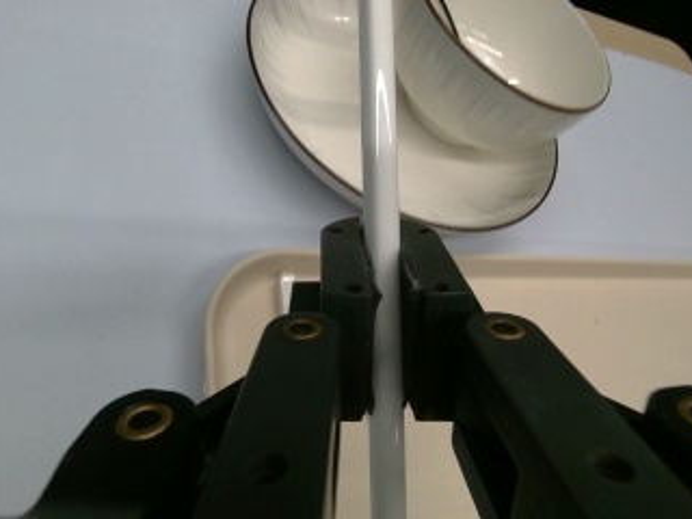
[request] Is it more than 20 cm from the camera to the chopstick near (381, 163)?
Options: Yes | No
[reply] No
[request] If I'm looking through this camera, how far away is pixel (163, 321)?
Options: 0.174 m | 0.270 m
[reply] 0.174 m
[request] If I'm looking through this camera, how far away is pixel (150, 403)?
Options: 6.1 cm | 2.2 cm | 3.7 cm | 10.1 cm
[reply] 6.1 cm
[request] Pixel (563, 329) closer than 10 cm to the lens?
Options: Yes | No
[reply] No
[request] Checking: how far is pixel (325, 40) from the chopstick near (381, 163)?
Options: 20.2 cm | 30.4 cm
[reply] 20.2 cm
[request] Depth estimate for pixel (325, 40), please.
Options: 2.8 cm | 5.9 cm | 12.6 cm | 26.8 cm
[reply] 26.8 cm
